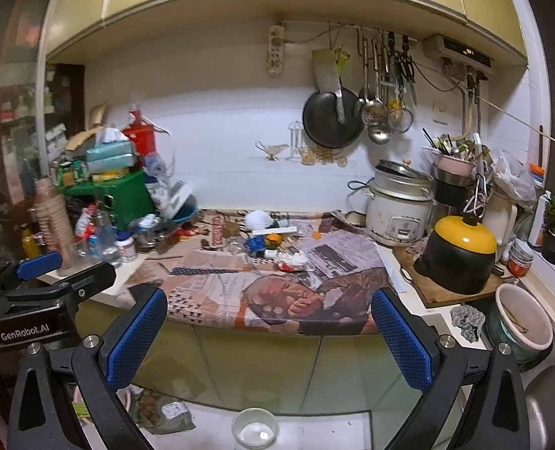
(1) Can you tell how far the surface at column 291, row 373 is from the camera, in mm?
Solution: 640 millimeters
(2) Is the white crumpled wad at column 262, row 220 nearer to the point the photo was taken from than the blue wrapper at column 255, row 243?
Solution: no
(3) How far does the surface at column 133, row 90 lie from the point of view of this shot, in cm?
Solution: 78.6 centimeters
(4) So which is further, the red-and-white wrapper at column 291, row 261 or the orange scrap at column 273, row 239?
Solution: the orange scrap
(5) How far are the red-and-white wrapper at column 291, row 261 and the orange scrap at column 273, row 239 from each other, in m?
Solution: 0.147 meters
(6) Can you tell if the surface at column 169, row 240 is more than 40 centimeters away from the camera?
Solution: yes
